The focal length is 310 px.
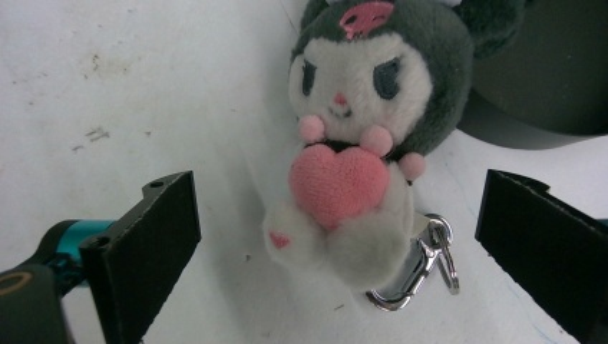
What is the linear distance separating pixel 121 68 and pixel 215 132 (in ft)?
0.168

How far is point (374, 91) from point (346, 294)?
0.088 metres

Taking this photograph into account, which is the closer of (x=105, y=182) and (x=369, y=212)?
(x=369, y=212)

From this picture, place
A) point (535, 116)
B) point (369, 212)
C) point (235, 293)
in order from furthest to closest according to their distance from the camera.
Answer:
point (535, 116)
point (235, 293)
point (369, 212)

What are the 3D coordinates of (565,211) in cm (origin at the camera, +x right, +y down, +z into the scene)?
(5.8, 0.9, 6.8)

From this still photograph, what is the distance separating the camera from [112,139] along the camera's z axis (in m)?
0.134

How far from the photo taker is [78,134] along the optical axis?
13.3 centimetres

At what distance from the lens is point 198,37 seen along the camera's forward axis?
0.471 ft

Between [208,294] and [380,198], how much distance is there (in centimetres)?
8.5

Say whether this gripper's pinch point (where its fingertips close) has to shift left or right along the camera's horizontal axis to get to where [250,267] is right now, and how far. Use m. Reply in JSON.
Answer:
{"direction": "left", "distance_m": 0.032}

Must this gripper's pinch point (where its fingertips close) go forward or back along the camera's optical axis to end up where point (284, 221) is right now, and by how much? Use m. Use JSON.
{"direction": "back", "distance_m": 0.017}

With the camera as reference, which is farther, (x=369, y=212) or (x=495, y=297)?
(x=495, y=297)

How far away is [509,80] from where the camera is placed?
157 millimetres

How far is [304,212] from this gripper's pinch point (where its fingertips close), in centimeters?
2.0

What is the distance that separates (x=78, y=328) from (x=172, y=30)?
12.9cm

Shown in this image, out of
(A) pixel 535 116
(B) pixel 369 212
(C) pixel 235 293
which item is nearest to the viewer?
(B) pixel 369 212

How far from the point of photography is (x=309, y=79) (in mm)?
106

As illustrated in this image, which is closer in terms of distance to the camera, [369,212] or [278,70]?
[369,212]

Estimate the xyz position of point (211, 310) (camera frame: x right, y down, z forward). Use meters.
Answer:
(-0.038, 0.058, 0.129)

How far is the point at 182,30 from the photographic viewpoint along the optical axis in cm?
14.3

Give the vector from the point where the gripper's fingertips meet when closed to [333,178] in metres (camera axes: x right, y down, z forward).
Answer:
(0.000, -0.005, -0.022)

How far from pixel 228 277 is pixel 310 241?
0.181 feet

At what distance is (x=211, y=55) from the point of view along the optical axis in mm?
143

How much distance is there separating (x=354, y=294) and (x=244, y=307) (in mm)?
48

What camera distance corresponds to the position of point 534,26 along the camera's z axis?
6.40 inches

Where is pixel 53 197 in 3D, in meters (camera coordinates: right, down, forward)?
(-0.104, 0.011, 0.128)

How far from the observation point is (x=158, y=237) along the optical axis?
0.072 metres
